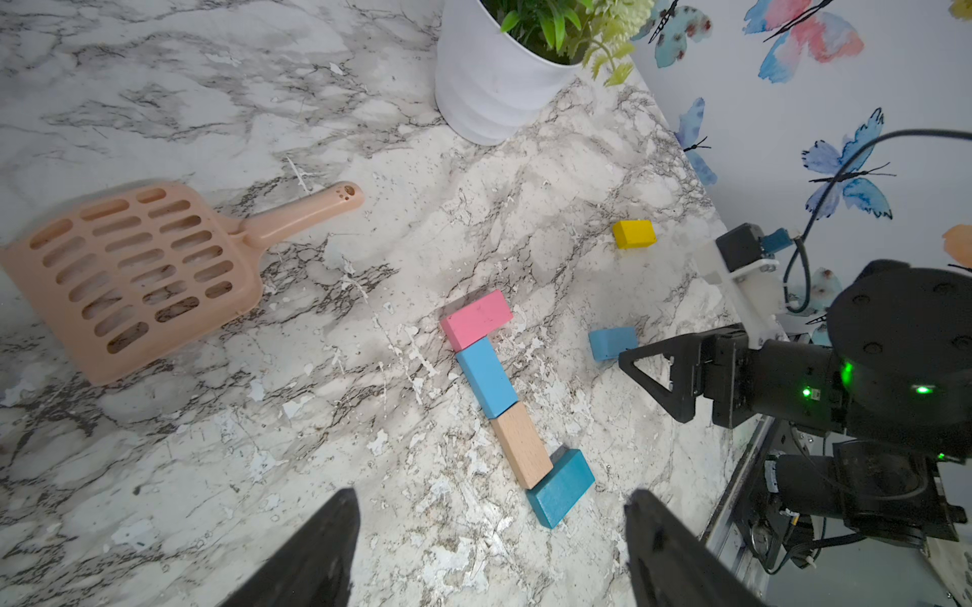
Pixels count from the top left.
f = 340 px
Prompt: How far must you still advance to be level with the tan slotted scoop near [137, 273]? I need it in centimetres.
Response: Estimated 11.7cm.

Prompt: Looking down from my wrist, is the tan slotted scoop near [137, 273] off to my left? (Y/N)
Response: Y

